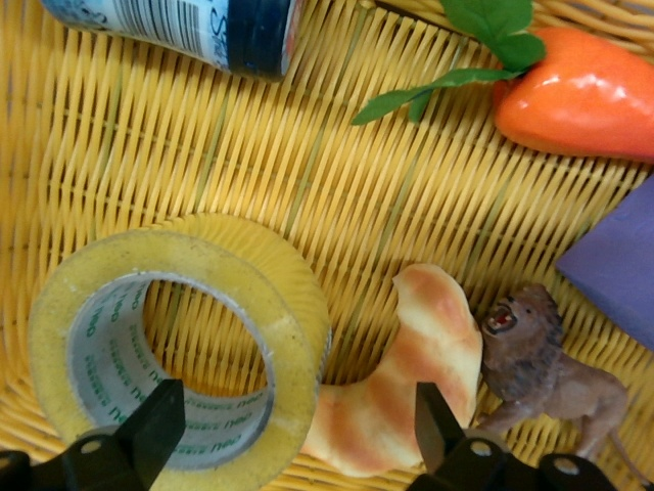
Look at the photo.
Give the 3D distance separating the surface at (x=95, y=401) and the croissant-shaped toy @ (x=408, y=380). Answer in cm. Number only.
13.1

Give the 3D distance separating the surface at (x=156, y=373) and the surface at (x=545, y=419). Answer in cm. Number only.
20.3

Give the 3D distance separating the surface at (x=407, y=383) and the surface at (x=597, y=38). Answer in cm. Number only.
15.3

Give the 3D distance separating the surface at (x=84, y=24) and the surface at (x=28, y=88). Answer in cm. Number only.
5.2

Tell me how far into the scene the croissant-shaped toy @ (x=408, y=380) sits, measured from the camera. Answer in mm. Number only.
178

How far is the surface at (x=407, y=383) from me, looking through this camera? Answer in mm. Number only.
178

